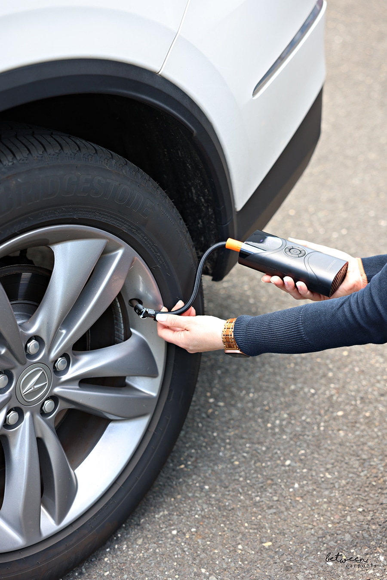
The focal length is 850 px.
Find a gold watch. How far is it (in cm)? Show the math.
Pixel: (231, 339)
Edge pixels: (226, 320), (235, 356)
Apparent size = √((235 - 226)² + (356 - 320)²) = 37 px
True size ≈ 5.8 cm
Distance = focal length · true size / apparent size = 850 · 5.8 / 37 = 133.2 cm
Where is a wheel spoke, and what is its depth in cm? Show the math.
Pixel: (93, 298)
Edge pixels: (52, 357), (127, 249)
Apparent size = √((127 - 52)² + (357 - 249)²) = 131 px
True size ≈ 19.4 cm
Distance = focal length · true size / apparent size = 850 · 19.4 / 131 = 125.9 cm
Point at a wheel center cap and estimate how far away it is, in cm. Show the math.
Pixel: (33, 384)
Edge pixels: (22, 403), (45, 365)
Apparent size = √((45 - 22)² + (403 - 365)²) = 44 px
True size ≈ 6.5 cm
Distance = focal length · true size / apparent size = 850 · 6.5 / 44 = 125.6 cm
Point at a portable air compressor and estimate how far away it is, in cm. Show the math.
Pixel: (273, 264)
Edge pixels: (130, 301), (345, 261)
Apparent size = √((345 - 130)² + (301 - 261)²) = 219 px
True size ≈ 34.7 cm
Distance = focal length · true size / apparent size = 850 · 34.7 / 219 = 134.7 cm
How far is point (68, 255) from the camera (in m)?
1.192
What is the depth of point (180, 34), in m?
1.172
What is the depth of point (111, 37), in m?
1.109
